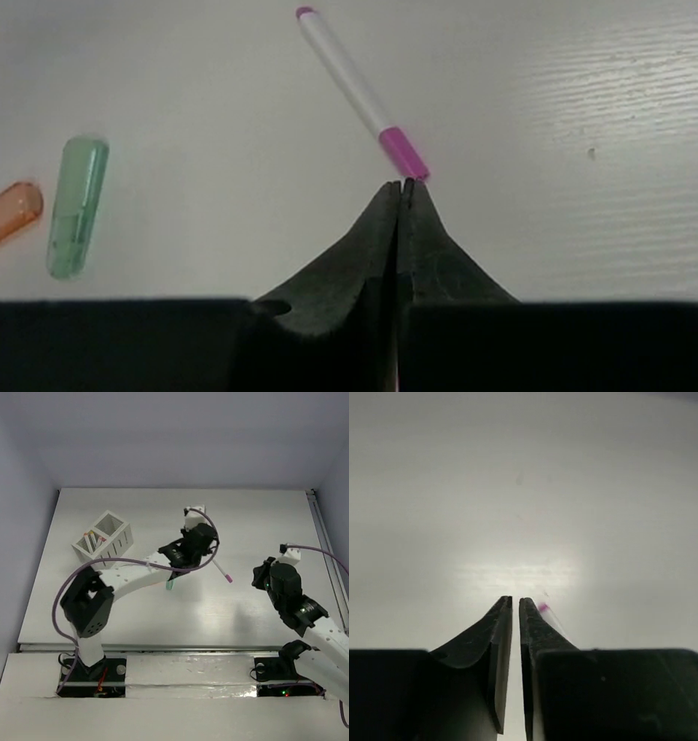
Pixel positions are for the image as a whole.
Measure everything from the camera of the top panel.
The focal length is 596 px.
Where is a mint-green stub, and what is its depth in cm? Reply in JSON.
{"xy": [77, 203], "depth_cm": 35.1}
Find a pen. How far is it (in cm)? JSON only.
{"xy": [362, 93], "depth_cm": 31.4}
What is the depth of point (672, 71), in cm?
27.2
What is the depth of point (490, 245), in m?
0.279
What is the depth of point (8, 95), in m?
0.405
